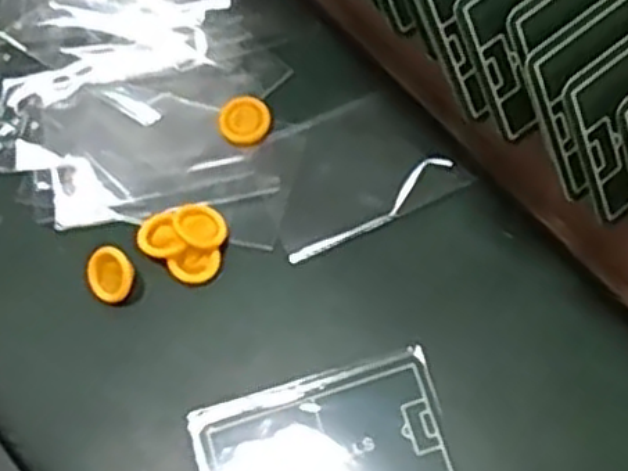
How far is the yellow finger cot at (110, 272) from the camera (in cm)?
33.9
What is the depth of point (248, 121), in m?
0.365
